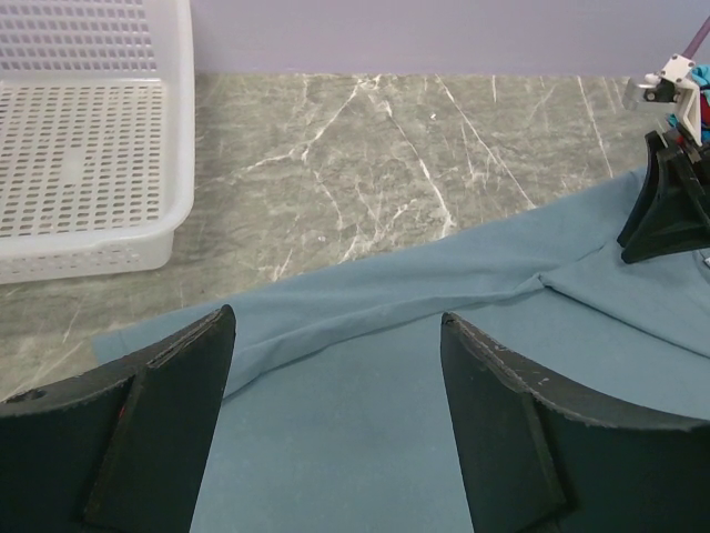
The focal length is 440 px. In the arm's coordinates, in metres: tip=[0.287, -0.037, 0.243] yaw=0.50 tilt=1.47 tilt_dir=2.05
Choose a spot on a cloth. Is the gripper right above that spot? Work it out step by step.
Cloth: at (336, 443)
Spot straight below the gripper: (306, 453)
Error right in the image ~ 0.024 m
Error up in the image ~ 0.009 m
Image right, in the arm's axes = (cos(yaw), sin(yaw)) = (cos(0.50), sin(0.50)) = (0.878, 0.479)
Image up, in the arm's axes = (-sin(yaw), cos(yaw)) = (-0.479, 0.878)
Move = error right * image right + error up * image up = 0.024 * (0.878, 0.479) + 0.009 * (-0.479, 0.878) = (0.017, 0.019) m
Goal = tip + move = (0.287, -0.037) + (0.017, 0.019) = (0.304, -0.018) m
Distance to move = sqrt(0.017**2 + 0.019**2) = 0.025 m
Lined up (within 0.02 m)? 0.025 >= 0.02, so no
